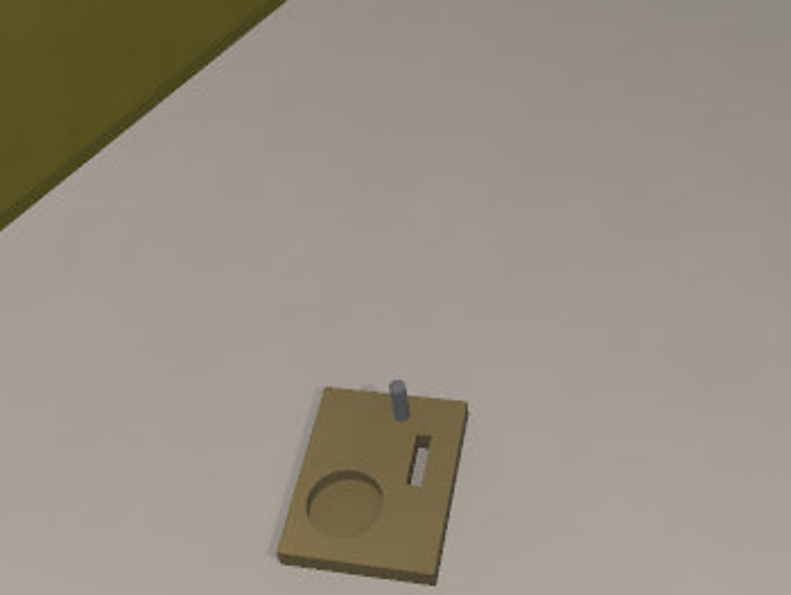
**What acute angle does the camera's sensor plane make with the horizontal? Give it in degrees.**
42 deg

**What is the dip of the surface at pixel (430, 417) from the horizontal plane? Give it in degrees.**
0 deg

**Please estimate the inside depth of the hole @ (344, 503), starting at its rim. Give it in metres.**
0.011 m

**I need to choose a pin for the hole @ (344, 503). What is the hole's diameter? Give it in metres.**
0.045 m

